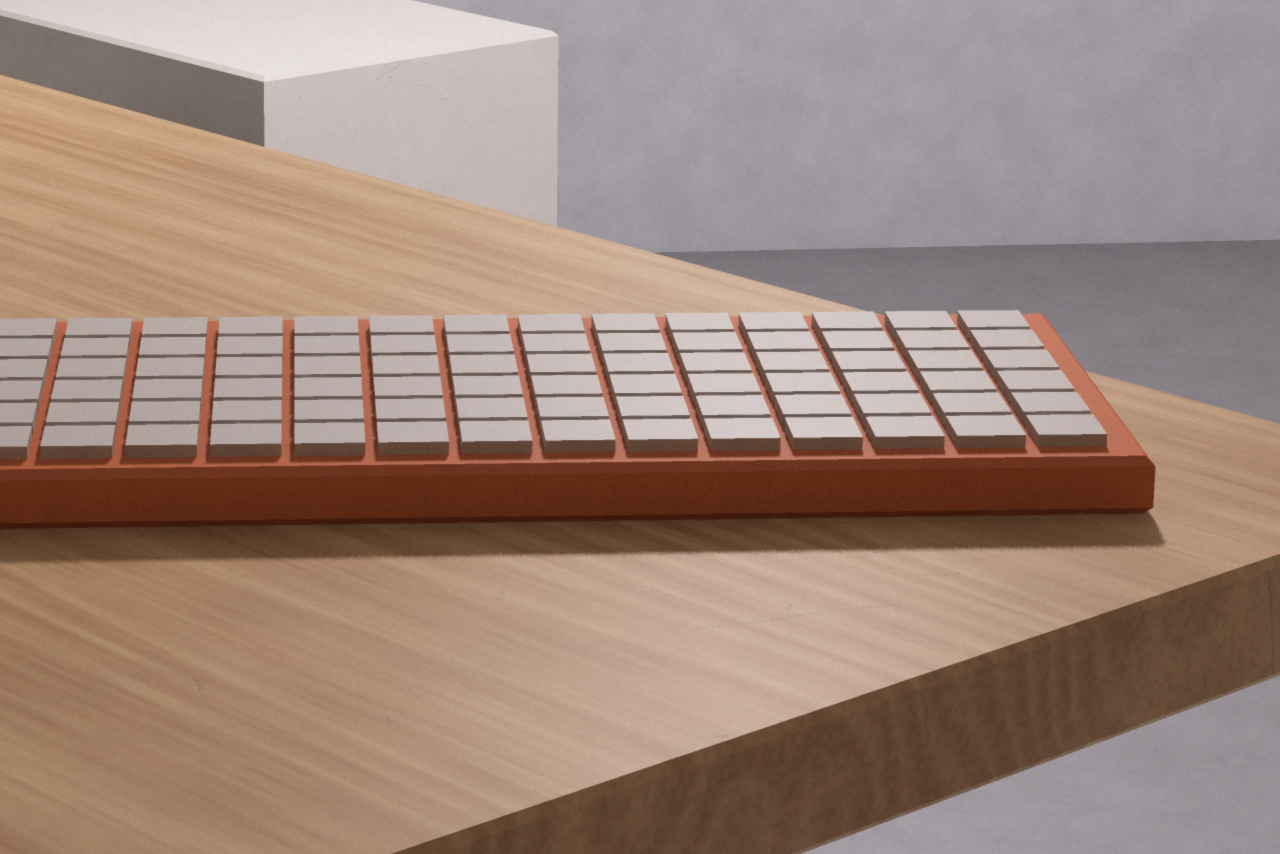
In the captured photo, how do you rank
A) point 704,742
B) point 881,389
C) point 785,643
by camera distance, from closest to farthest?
point 704,742 → point 785,643 → point 881,389

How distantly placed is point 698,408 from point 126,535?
140 mm

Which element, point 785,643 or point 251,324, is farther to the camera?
point 251,324

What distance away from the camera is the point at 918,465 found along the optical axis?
0.85 m

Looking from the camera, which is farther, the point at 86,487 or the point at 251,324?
the point at 251,324

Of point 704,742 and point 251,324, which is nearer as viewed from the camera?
point 704,742

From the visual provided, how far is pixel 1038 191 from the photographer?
14.237 feet

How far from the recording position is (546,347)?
3.040 ft

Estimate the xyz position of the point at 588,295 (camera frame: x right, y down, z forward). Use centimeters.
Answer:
(-1.4, -3.7, 104.3)

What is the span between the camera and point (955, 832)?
2669 millimetres

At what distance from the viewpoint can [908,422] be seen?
0.87 meters

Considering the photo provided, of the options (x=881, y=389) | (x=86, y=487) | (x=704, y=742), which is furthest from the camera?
(x=881, y=389)

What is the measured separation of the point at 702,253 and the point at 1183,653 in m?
3.49

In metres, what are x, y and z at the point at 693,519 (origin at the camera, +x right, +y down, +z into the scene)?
(0.012, 0.021, 0.851)

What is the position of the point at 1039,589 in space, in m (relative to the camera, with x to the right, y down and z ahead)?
(0.087, 0.035, 0.808)

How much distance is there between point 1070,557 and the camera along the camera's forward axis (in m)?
0.83

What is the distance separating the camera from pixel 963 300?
4.11 metres

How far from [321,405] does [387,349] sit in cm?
5.1

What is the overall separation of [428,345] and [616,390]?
6.0cm

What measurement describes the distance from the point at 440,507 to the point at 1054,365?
0.552 feet

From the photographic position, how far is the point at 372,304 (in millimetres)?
1030

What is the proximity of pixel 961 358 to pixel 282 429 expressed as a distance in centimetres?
17.3

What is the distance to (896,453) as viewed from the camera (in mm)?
855
